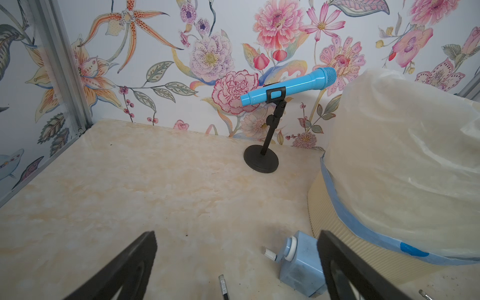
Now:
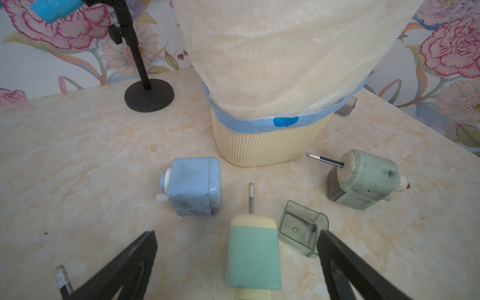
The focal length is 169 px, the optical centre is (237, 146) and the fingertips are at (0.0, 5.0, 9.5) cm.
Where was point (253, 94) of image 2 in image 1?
[395, 219]
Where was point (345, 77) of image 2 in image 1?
out of view
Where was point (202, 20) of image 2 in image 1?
[375, 158]
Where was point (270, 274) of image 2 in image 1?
out of view
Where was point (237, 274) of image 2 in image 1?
out of view
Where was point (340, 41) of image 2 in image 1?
out of view
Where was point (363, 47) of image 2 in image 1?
out of view
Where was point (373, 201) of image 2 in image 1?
out of view
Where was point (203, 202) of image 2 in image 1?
[315, 283]
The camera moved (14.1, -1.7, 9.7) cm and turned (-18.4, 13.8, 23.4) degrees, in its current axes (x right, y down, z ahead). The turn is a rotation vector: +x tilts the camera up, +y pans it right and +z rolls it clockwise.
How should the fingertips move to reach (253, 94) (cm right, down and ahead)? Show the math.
Match in image 1: (395, 219)
Lens distortion: small
Without the rotation = (395, 219) rotated by (18.4, -13.8, -23.4) degrees = (332, 108)
Parallax in x = 332 - 253 = 79 px
Pixels from centre = 332 - 237 = 95 px
Depth = (focal length × move right - pixels from centre × move ahead) / parallax = (169 × 14.1 - 95 × 9.7) / 79 = (2382.9 - 921.5) / 79 = 1461.4 / 79 = 18.5 cm
Right of the camera ≈ 1.7 cm
Down from the camera ≈ -5.3 cm
Offset = (right, down, depth) - fingertips = (1.7, -5.3, 18.5) - (0.0, 5.0, 9.5) = (1.7, -10.3, 9.0) cm
Is that point where the fingertips would close? no
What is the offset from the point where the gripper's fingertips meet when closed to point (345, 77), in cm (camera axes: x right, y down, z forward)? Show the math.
Match in image 1: out of view, so can't triangulate
Estimated depth ≈ 18.5 cm
Right of the camera ≈ 11.8 cm
Down from the camera ≈ -7.1 cm
Offset = (right, down, depth) - fingertips = (11.8, -7.1, 18.5) - (0.0, 5.0, 9.5) = (11.8, -12.1, 9.0) cm
Is that point where the fingertips would close? no
